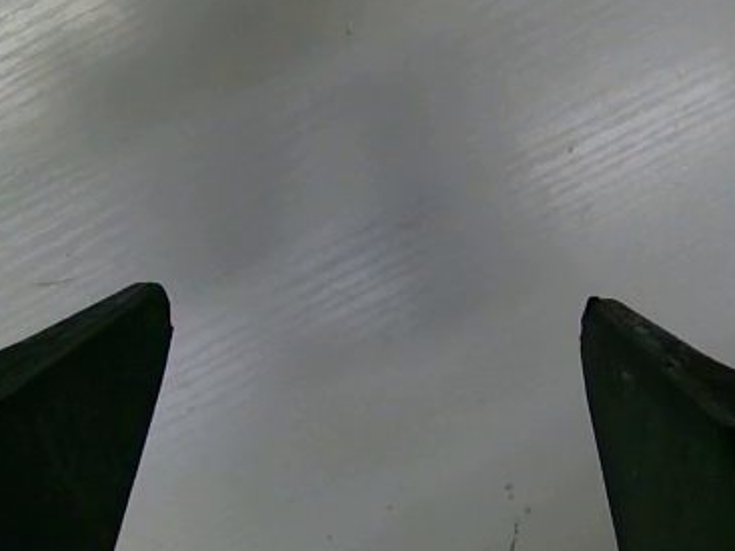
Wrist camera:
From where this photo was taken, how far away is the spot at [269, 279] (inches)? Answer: Approximately 10 in.
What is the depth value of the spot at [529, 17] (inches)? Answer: 10 in, roughly.
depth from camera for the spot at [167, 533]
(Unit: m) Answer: Roughly 0.28 m.
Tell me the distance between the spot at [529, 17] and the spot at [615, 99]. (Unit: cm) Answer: It's about 4 cm.
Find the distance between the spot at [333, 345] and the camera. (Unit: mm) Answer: Close to 269 mm.
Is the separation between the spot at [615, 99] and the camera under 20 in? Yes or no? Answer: Yes.
